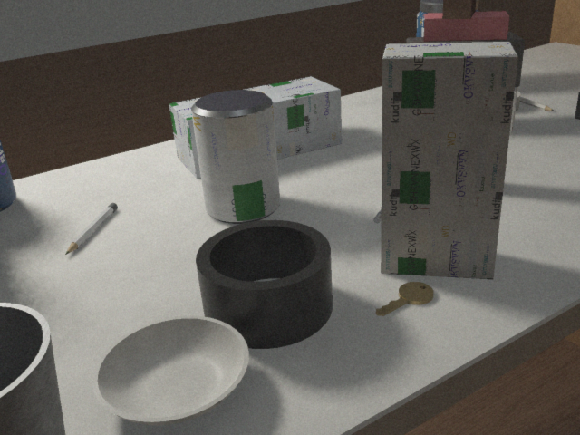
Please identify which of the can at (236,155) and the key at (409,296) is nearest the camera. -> the key
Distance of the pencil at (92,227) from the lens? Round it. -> 0.57m
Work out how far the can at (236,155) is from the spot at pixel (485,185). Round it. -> 0.22m
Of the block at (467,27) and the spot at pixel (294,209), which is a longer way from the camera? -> the block at (467,27)
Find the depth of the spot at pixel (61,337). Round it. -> 0.43m
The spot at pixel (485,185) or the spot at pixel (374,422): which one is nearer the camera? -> the spot at pixel (374,422)
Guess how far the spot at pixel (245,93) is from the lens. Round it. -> 0.56m
